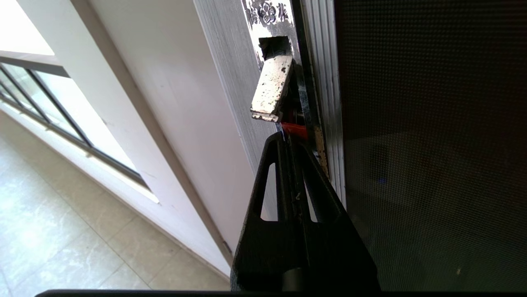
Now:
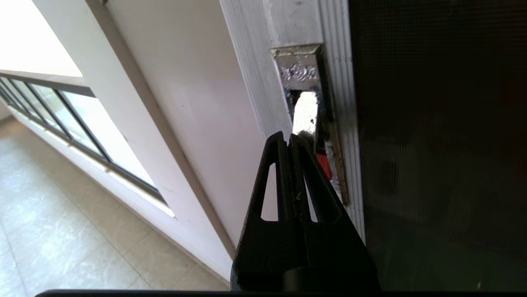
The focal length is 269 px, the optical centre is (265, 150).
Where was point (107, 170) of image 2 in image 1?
[88, 156]
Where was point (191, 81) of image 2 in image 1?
[169, 59]
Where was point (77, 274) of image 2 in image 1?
[59, 261]
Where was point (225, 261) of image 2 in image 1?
[211, 247]
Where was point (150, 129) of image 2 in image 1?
[128, 112]
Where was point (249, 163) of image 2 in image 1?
[232, 147]
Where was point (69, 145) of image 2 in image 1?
[47, 129]
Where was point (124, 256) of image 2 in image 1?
[108, 243]
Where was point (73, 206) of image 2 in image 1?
[53, 192]
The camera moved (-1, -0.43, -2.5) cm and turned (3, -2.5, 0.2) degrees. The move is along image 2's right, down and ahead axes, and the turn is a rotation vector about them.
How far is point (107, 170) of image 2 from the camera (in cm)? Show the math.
Match in image 1: (88, 156)
Lens distortion: small
With the camera's turn undone = (88, 156) rotated by (-3, 2.5, -0.2) degrees = (104, 170)
Shift in x = 104 − 107 = -3 px, too small to triangulate
Depth ≈ 210.3 cm
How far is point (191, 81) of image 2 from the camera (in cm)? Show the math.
Match in image 1: (169, 59)
Lens distortion: small
With the camera's turn undone = (169, 59) rotated by (-3, 2.5, -0.2) degrees = (183, 76)
Shift in x = 183 − 191 = -8 px, too small to triangulate
Depth ≈ 59.5 cm
